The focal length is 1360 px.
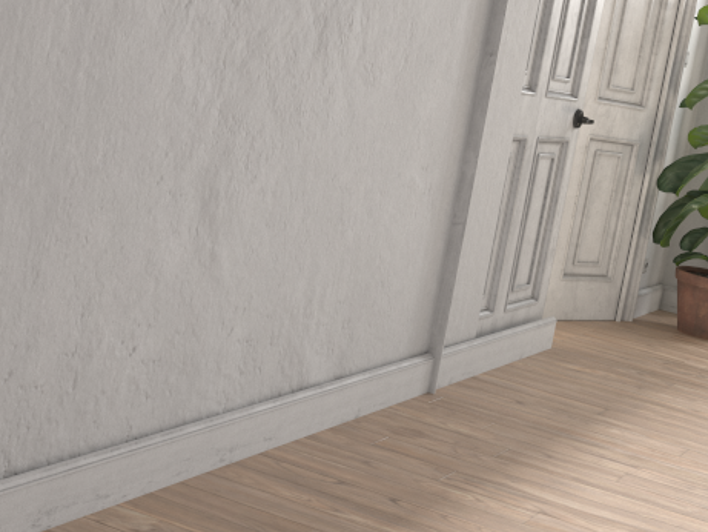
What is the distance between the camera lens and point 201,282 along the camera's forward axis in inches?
133

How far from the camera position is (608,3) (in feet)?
20.2

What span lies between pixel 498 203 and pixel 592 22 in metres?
1.01

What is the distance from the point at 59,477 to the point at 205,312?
0.59 m

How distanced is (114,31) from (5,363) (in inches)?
27.9

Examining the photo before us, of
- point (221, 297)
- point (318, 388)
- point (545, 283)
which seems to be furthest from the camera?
point (545, 283)

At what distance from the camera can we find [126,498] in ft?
10.7

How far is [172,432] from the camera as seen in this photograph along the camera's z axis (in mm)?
3380

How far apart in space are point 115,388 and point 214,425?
0.42m

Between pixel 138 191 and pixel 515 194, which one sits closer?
pixel 138 191

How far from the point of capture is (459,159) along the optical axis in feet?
15.0

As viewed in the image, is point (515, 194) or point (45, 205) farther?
point (515, 194)

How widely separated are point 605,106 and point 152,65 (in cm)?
370

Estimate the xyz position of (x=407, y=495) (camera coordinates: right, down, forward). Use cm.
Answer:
(14, 60, 360)

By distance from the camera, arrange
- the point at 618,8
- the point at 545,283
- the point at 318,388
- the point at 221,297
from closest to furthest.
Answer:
1. the point at 221,297
2. the point at 318,388
3. the point at 545,283
4. the point at 618,8

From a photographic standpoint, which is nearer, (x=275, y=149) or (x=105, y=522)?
(x=105, y=522)

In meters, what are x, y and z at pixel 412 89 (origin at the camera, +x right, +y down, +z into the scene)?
(0.18, -0.53, 4.12)

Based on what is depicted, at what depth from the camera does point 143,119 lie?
3015 mm

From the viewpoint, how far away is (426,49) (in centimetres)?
414

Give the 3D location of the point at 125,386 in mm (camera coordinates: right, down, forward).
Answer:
(-519, 274, 3195)

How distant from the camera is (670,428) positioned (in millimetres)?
4770

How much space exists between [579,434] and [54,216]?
7.33 feet

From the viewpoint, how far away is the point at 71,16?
8.98 ft
